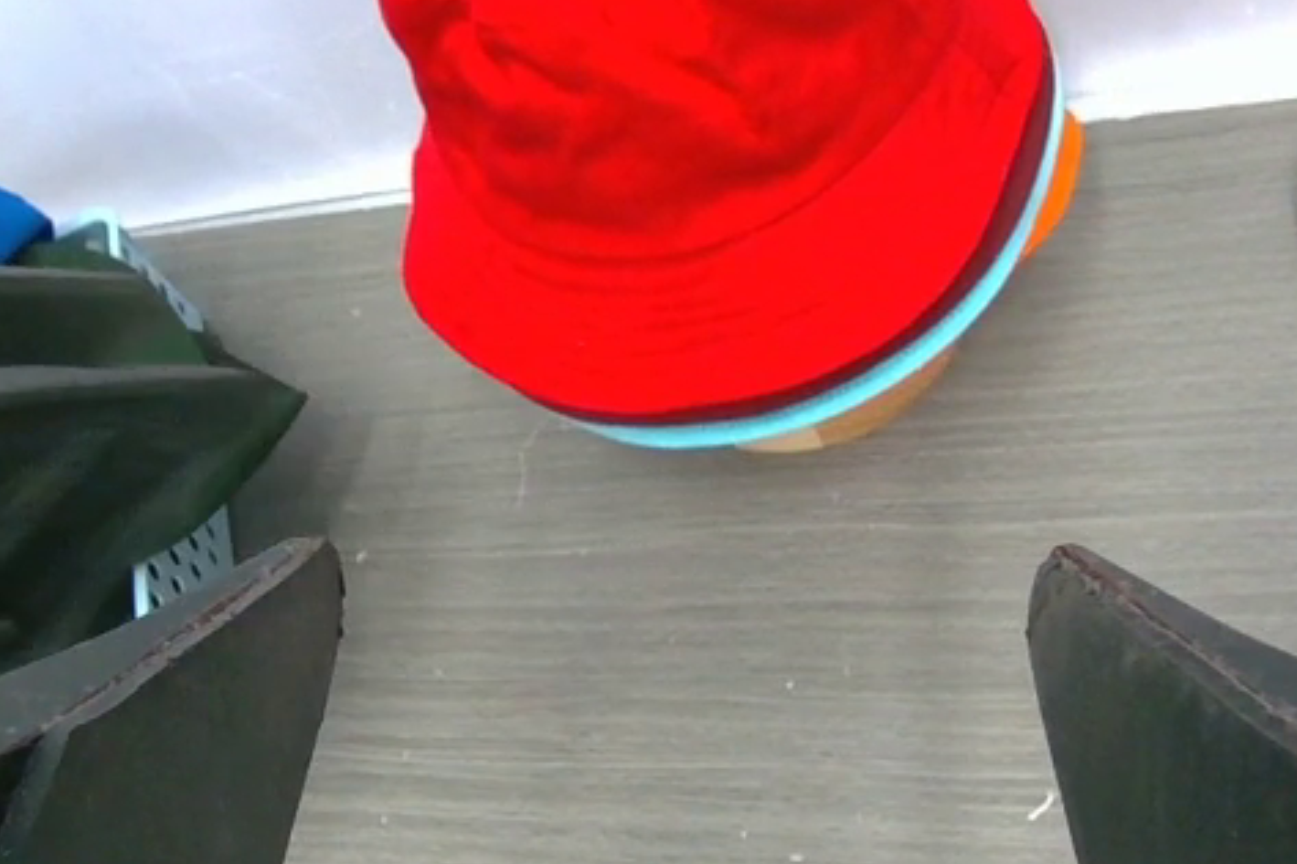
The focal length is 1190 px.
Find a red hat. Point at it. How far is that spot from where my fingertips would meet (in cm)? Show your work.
Where the fingertips would meet: pixel (674, 570), depth ≈ 14.9 cm
Red hat: pixel (717, 34), depth ≈ 31.0 cm
Ahead = object depth - fingertip depth = 31.0 - 14.9 = 16.1 cm
Right of the fingertips ≈ 0.8 cm
Down from the fingertips ≈ -12.1 cm
Distance = sqrt(ahead^2 + right^2 + down^2) = sqrt(16.1^2 + 0.8^2 + (-12.1)^2) = 20.2 cm
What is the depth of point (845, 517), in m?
0.484
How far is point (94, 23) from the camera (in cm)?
59.2
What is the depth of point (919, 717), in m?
0.436
